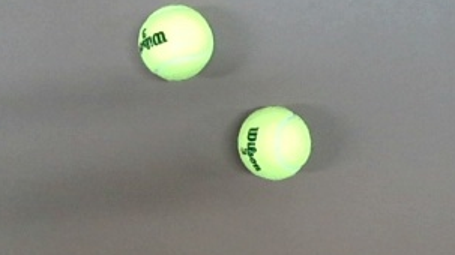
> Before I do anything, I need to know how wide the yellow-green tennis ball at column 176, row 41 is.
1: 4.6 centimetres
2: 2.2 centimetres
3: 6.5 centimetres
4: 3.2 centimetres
3
